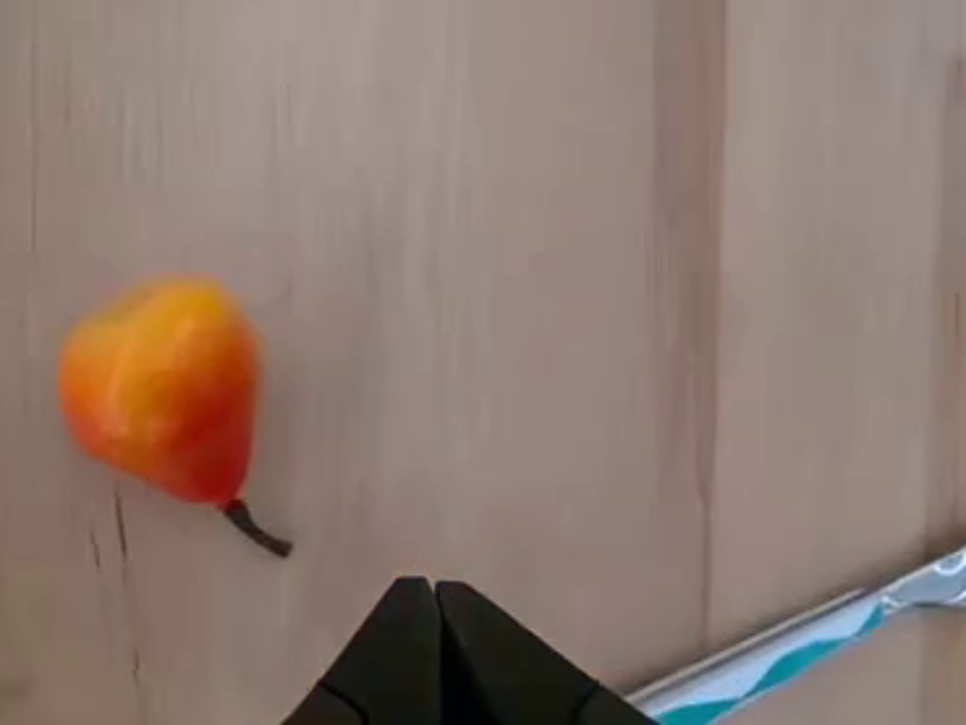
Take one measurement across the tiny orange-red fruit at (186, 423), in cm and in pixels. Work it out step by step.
Real span ≈ 2.5 cm
Edges: (79, 440), (252, 414)
Apparent span = √((252 - 79)² + (440 - 414)²) = 175 px
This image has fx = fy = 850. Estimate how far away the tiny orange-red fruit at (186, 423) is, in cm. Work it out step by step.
Depth = focal length × real span / apparent span = 850 × 2.5 / 175 = 12.1 cm
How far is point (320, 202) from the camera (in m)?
0.142
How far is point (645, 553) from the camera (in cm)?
15.5
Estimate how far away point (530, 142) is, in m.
0.148
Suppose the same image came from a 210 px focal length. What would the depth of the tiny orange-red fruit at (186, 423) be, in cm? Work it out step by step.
Depth = focal length × real span / apparent span = 210 × 2.5 / 175 = 3.0 cm
